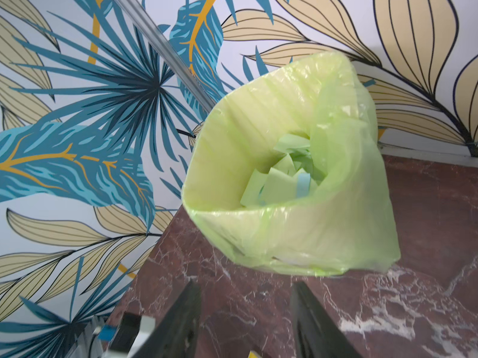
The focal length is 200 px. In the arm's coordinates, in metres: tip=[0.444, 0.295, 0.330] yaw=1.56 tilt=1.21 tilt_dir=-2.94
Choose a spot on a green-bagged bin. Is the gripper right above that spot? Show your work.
Green-bagged bin: pixel (328, 233)
Going straight down, the gripper lands at: (347, 334)
Error right in the image ≈ 0.033 m (measured parallel to the ground, though from here the point appears left of the landing spot)
Error up in the image ≈ 0.053 m
Image right, in the arm's axes = (cos(yaw), sin(yaw)) = (cos(1.56), sin(1.56)) = (0.011, 1.000)
Image up, in the arm's axes = (-sin(yaw), cos(yaw)) = (-1.000, 0.011)
Move = error right × image right + error up × image up = 0.033 × (0.011, 1.000) + 0.053 × (-1.000, 0.011) = (-0.053, 0.034) m
Goal = tip + move = (0.444, 0.295) + (-0.053, 0.034) = (0.391, 0.329) m
Length of the move = √((-0.053)² + 0.034²) = 0.063 m
Lined up (within 0.02 m)? 0.063 ≥ 0.02, so no
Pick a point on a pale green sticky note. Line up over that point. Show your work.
Pale green sticky note: pixel (250, 200)
Going straight down, the gripper lands at: (347, 334)
Error right in the image ≈ -0.084 m
Error up in the image ≈ 0.167 m
Image right, in the arm's axes = (cos(yaw), sin(yaw)) = (cos(1.56), sin(1.56)) = (0.011, 1.000)
Image up, in the arm's axes = (-sin(yaw), cos(yaw)) = (-1.000, 0.011)
Move = error right × image right + error up × image up = -0.084 × (0.011, 1.000) + 0.167 × (-1.000, 0.011) = (-0.168, -0.082) m
Goal = tip + move = (0.444, 0.295) + (-0.168, -0.082) = (0.276, 0.213) m
Length of the move = √((-0.168)² + (-0.082)²) = 0.187 m
Already lined up (within 0.02 m)? 0.187 ≥ 0.02, so no
